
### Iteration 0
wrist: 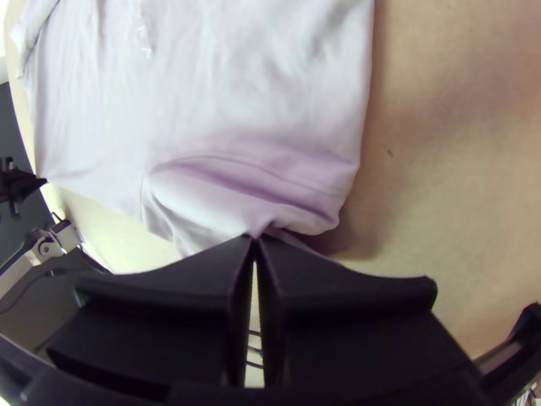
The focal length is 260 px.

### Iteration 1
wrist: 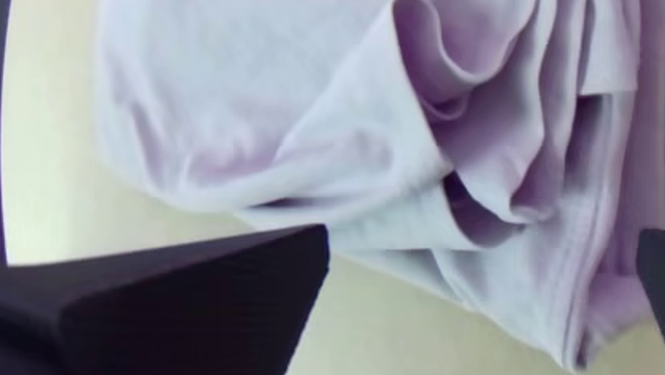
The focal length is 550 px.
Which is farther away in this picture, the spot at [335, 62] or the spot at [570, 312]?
The spot at [335, 62], I'd say.

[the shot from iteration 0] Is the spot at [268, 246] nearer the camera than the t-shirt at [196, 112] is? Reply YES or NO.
YES

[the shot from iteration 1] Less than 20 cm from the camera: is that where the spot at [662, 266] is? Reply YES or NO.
YES

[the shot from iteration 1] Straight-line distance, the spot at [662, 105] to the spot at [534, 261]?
About 7 cm apart.

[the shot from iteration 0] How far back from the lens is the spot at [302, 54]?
The depth is 11 cm.

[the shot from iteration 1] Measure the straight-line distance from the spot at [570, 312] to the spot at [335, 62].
roughly 12 cm

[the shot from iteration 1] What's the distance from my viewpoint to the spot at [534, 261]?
Somewhere near 16 cm.

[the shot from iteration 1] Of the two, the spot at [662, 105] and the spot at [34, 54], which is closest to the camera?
The spot at [662, 105].

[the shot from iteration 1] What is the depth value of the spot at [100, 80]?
Somewhere near 31 cm.

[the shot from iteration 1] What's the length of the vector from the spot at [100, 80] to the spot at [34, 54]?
Somewhere around 31 cm.

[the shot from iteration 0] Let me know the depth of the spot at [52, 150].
Somewhere near 34 cm.

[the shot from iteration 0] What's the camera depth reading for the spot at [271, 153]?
About 14 cm from the camera.

